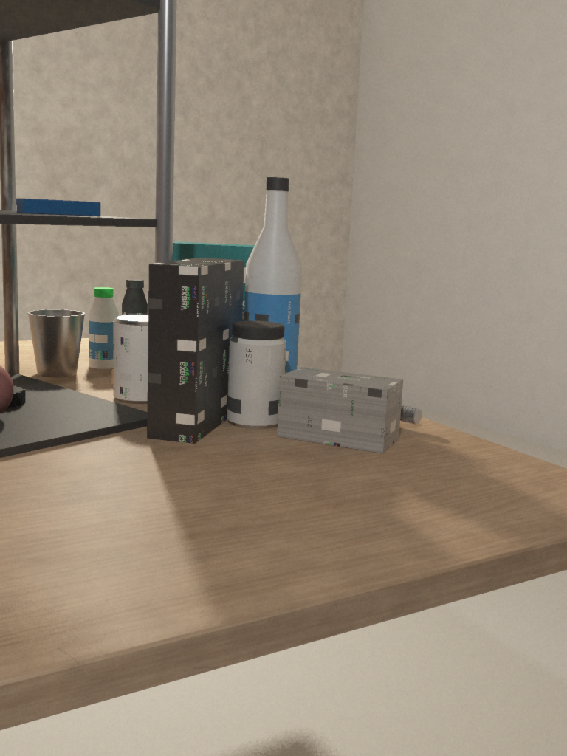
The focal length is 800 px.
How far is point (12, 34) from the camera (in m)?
1.035
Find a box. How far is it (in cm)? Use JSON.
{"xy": [339, 409], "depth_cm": 89.6}
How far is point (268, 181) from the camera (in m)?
1.056
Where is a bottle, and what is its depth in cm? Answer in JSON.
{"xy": [102, 328], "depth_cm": 126.4}
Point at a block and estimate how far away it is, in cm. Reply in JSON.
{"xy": [57, 207], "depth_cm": 91.9}
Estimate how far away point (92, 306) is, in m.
1.268
